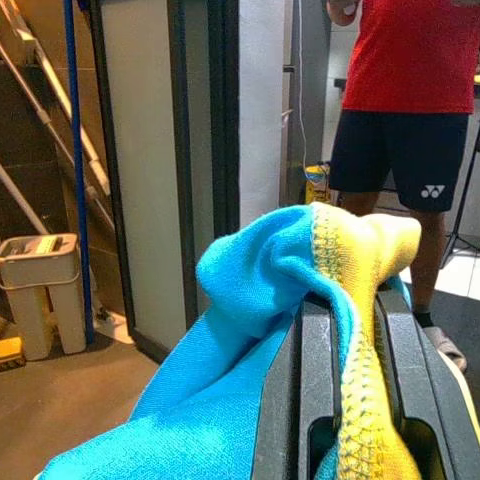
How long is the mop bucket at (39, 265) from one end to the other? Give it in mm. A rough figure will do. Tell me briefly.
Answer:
Somewhere around 345 millimeters.
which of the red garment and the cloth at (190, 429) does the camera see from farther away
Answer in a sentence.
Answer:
The red garment, it's more distant.
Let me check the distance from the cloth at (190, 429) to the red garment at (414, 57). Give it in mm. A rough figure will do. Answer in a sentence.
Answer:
The distance is about 1039 millimeters.
